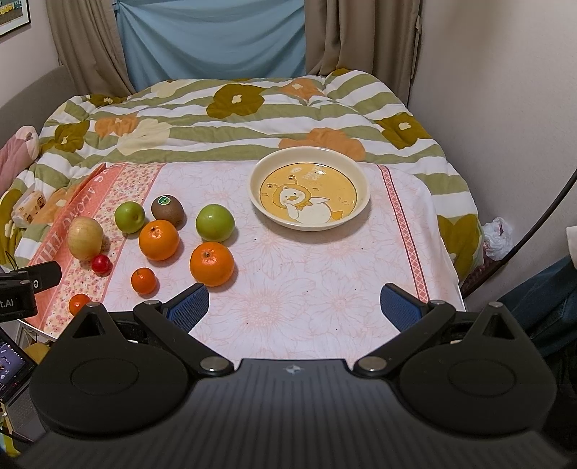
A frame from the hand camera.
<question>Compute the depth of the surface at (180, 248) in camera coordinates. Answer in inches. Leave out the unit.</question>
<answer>15.1</answer>
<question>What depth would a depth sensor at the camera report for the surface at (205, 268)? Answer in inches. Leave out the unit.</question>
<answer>12.6</answer>
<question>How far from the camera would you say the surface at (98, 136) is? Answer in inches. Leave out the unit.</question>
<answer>36.4</answer>
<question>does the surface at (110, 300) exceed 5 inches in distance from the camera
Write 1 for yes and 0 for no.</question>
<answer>1</answer>
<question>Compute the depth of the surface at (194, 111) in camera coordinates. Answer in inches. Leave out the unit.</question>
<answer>40.8</answer>
